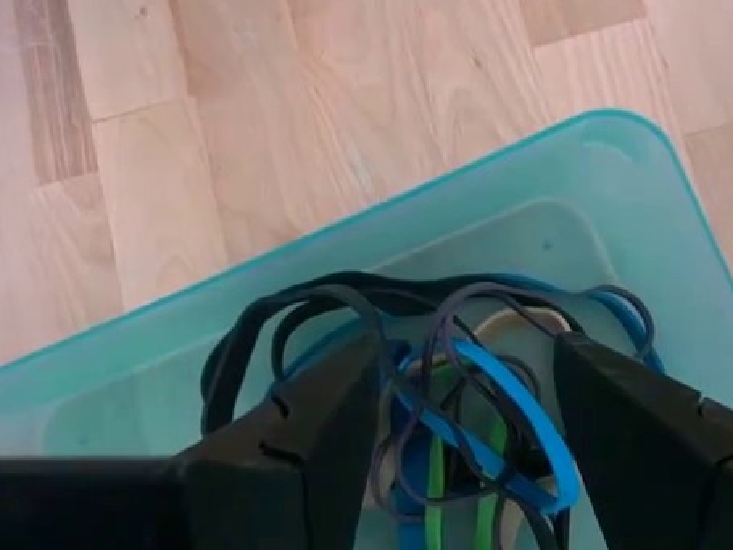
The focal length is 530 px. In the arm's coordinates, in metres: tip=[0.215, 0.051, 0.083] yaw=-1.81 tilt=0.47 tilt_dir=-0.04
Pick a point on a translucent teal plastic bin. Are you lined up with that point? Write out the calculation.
Translucent teal plastic bin: pixel (571, 212)
Spot straight below the gripper: (469, 342)
Error right in the image ≈ 0.040 m
Error up in the image ≈ 0.049 m
Image right, in the arm's axes = (cos(yaw), sin(yaw)) = (cos(-1.81), sin(-1.81)) = (-0.237, -0.972)
Image up, in the arm's axes = (-sin(yaw), cos(yaw)) = (0.972, -0.237)
Move = error right × image right + error up × image up = 0.040 × (-0.237, -0.972) + 0.049 × (0.972, -0.237) = (0.038, -0.050) m
Target = tip + move = (0.215, 0.051) + (0.038, -0.050) = (0.253, 0.001) m
Distance to move = √(0.038² + (-0.050)²) = 0.063 m
Lined up (within 0.02 m)? 0.063 ≥ 0.02, so no
